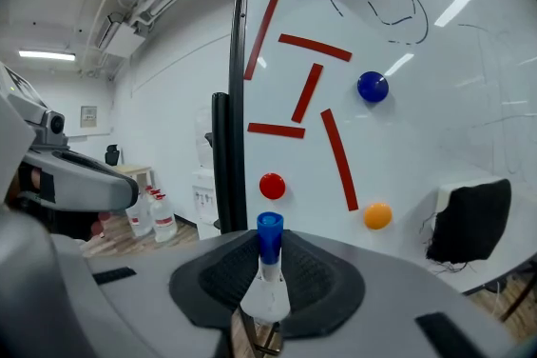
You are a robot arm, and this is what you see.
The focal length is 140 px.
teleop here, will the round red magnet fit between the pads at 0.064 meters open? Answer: Yes
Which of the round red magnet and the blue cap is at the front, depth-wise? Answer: The blue cap
